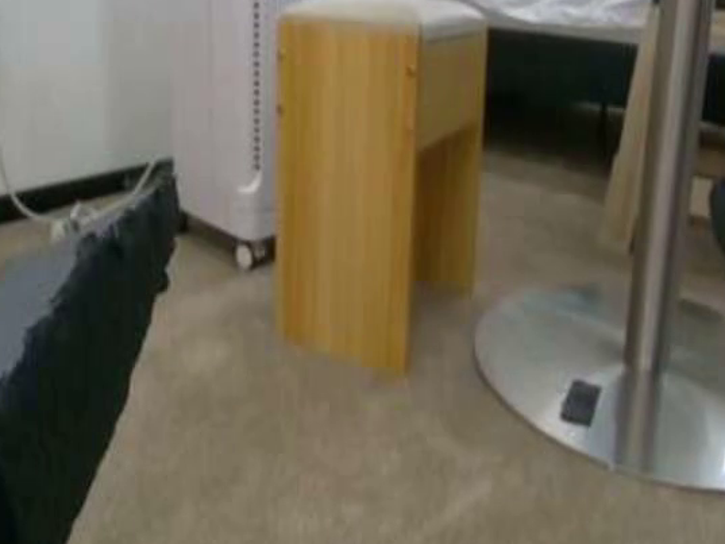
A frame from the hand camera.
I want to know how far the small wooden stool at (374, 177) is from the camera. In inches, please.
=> 38.6 inches.
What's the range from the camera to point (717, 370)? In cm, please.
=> 104.8 centimetres.
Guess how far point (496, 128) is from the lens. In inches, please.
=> 106.6 inches.
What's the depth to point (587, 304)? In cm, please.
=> 125.2 centimetres.
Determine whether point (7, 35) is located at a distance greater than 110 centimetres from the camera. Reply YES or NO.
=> YES.
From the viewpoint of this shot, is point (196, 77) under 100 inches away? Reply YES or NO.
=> YES.
